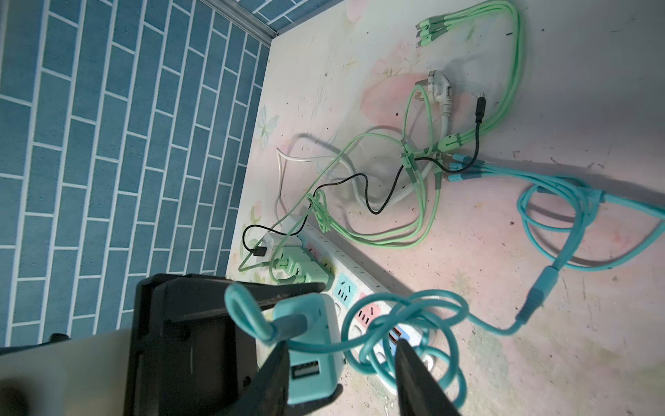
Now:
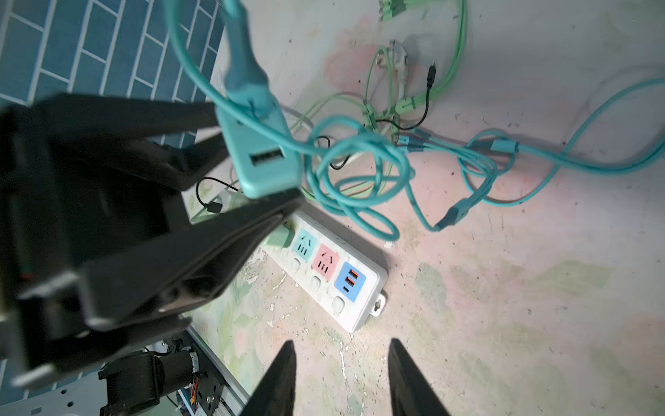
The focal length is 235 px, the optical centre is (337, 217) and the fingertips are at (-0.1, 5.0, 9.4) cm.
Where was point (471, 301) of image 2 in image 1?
[543, 383]
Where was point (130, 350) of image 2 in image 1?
out of view
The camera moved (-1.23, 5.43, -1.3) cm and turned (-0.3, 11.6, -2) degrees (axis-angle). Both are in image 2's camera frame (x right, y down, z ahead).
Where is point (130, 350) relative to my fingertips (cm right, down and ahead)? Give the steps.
Match in image 1: out of view, so can't triangulate
Estimated depth ≈ 10.1 cm
Right of the camera ≈ -9.0 cm
Down from the camera ≈ 5.4 cm
Offset = (right, down, depth) - fingertips = (-9.0, 5.4, 10.1) - (-0.1, 5.0, 9.4) = (-8.9, 0.4, 0.7) cm
Between the fingers? no
